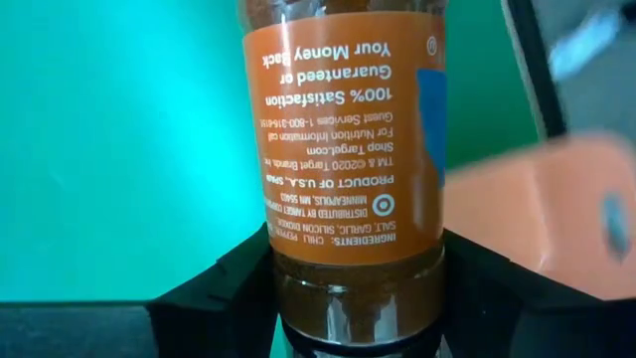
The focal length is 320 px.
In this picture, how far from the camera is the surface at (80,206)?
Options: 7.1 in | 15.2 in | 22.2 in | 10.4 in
10.4 in
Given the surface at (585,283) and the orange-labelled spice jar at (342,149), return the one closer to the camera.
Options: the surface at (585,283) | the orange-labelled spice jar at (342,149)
the orange-labelled spice jar at (342,149)
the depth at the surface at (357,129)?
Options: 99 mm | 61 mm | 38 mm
61 mm
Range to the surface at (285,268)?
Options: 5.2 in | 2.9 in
2.9 in
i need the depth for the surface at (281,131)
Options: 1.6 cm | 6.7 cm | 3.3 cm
6.7 cm
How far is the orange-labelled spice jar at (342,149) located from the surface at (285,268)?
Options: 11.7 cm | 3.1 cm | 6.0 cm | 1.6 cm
3.1 cm
